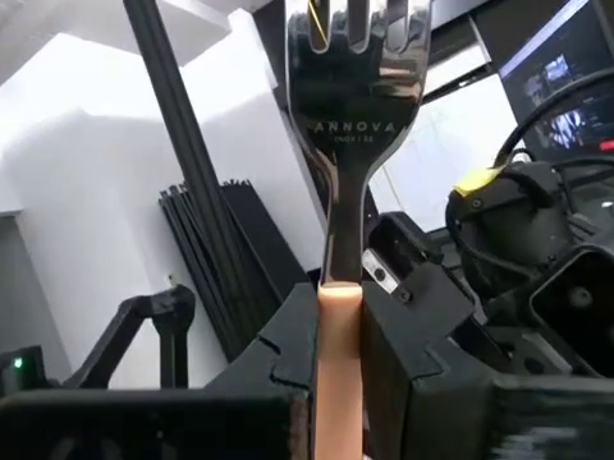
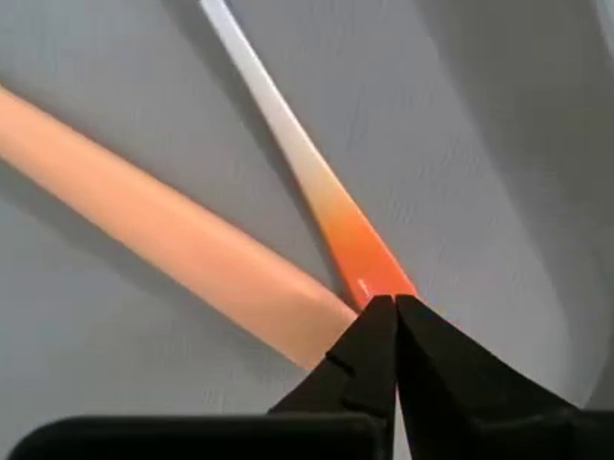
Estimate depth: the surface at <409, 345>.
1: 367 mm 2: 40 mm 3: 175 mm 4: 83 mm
4
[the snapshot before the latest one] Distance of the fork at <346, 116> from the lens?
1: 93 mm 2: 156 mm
1
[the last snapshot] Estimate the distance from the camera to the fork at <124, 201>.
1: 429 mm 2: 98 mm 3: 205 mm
2
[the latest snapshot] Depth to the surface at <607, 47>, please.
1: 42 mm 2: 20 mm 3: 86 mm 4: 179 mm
3
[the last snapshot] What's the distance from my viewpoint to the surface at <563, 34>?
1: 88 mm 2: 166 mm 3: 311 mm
1
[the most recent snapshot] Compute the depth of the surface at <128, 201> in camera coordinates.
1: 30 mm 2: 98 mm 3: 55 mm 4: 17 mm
2
